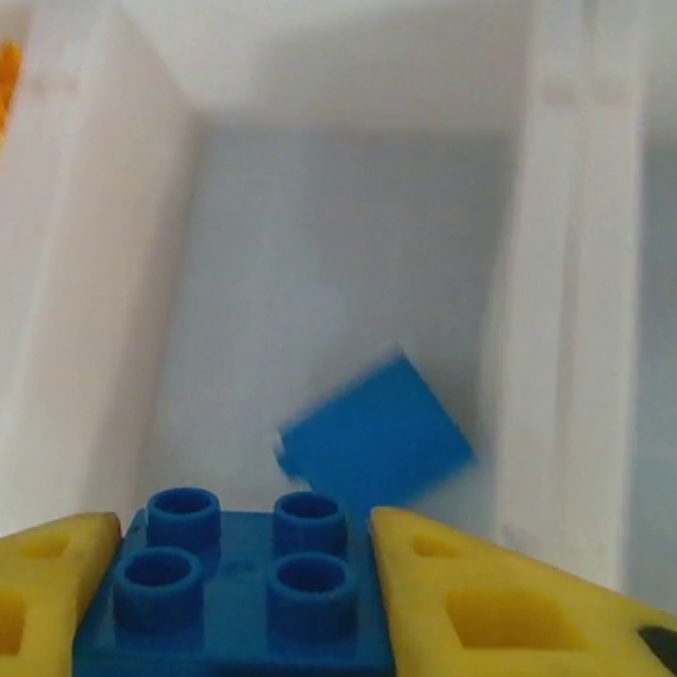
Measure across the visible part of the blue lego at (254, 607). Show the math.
True size ≈ 2.8 cm
Edges: (89, 607), (383, 607)
Size in the image = 383 - 89 = 294 px
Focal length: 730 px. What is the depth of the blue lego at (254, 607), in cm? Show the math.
Depth = focal length · true size / size in the image = 730 · 2.8 / 294 = 7.0 cm
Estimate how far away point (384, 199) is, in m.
0.23
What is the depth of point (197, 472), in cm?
22.3
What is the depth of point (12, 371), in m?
0.16
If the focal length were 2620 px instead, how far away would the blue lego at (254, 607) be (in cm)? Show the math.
Depth = focal length · true size / size in the image = 2620 · 2.8 / 294 = 25.0 cm
